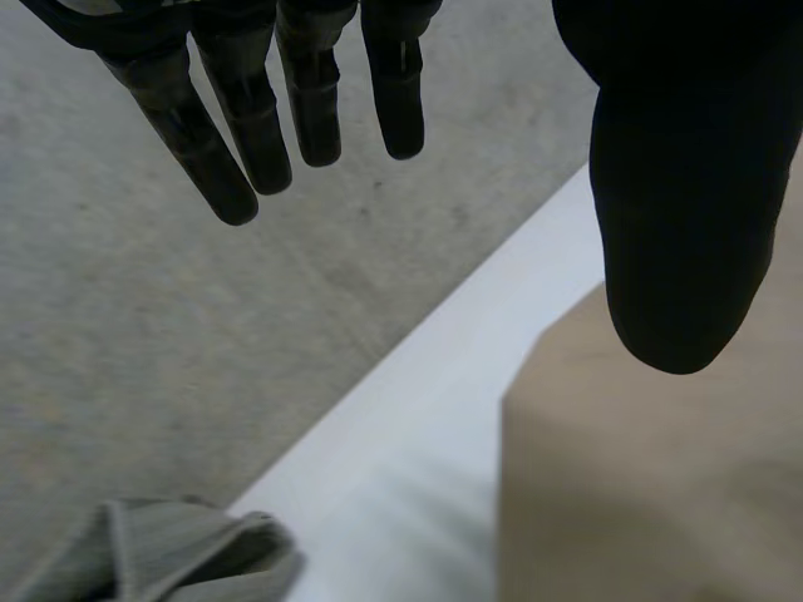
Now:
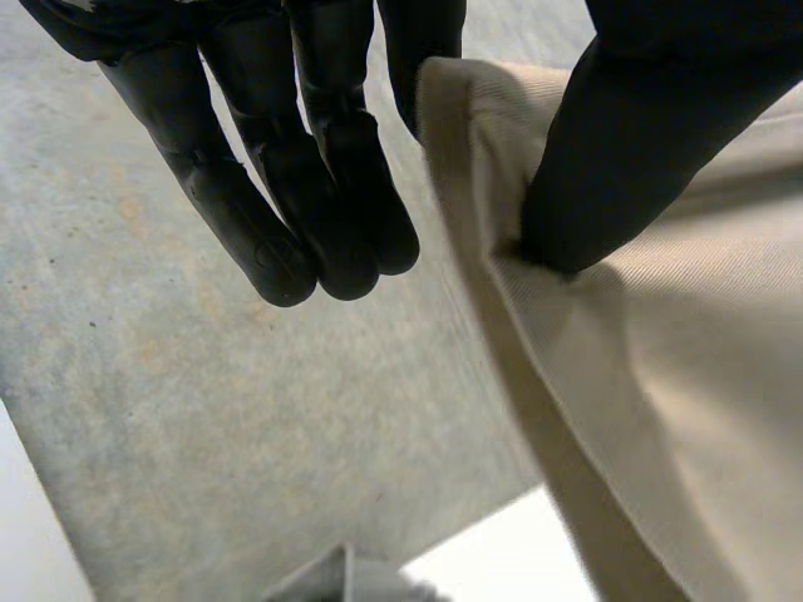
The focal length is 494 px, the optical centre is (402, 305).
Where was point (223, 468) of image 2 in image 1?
out of view
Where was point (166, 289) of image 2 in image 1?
out of view
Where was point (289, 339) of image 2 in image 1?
out of view
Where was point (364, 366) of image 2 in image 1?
[102, 254]
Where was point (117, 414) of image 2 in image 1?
out of view
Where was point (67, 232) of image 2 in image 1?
out of view
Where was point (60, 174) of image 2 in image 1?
out of view
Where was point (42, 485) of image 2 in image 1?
out of view
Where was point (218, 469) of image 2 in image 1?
out of view
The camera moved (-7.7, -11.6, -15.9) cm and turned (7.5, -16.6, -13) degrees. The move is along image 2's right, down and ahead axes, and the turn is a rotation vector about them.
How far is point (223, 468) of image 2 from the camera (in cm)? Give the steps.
Match in image 1: out of view, so can't triangulate
Depth ≈ 65.7 cm
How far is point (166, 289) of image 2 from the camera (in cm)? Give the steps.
Match in image 1: out of view, so can't triangulate
Depth ≈ 64.7 cm
